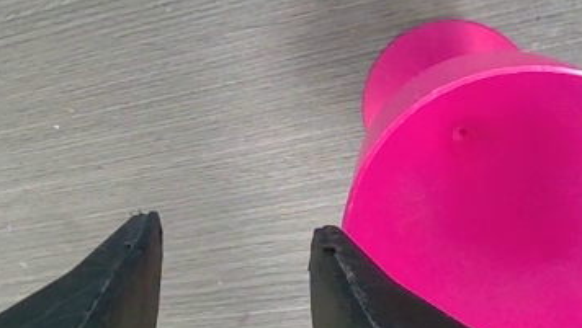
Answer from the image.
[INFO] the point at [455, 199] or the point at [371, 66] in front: the point at [455, 199]
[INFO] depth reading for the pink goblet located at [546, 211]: 17.2 cm
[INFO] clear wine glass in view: nope
